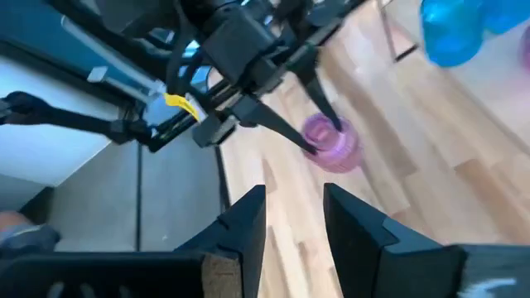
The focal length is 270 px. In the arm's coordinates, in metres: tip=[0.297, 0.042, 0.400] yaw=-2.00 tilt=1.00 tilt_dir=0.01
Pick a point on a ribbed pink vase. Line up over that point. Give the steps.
Ribbed pink vase: at (337, 157)
Going straight down, the gripper lands at: (427, 271)
Error right in the image: about -0.024 m
Error up in the image: about 0.081 m
Image right, in the arm's axes = (cos(yaw), sin(yaw)) = (cos(-2.00), sin(-2.00)) = (-0.416, -0.909)
Image up, in the arm's axes = (-sin(yaw), cos(yaw)) = (0.909, -0.416)
Move = error right * image right + error up * image up = -0.024 * (-0.416, -0.909) + 0.081 * (0.909, -0.416) = (0.084, -0.012) m
New position = tip + move = (0.297, 0.042) + (0.084, -0.012) = (0.381, 0.030) m
Length of the move = sqrt(0.084^2 + (-0.012)^2) = 0.085 m
Lined up before the move (within 0.02 m)? 0.085 >= 0.02, so no
